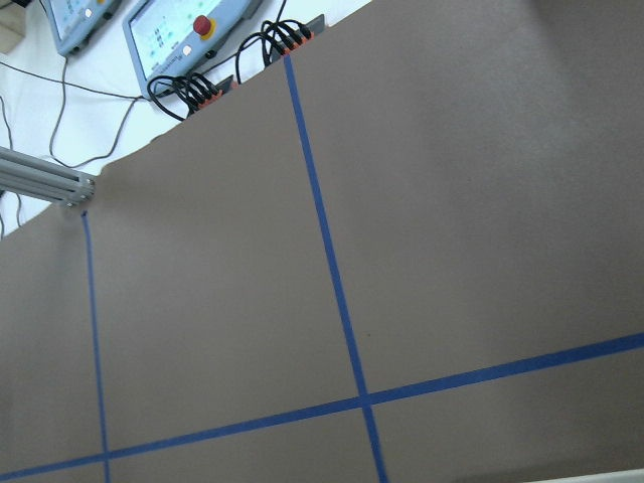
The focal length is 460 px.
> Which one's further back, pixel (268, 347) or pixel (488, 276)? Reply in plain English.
Pixel (268, 347) lies farther out.
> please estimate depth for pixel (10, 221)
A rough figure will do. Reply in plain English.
That's 106 cm.
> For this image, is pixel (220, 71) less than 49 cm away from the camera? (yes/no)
No
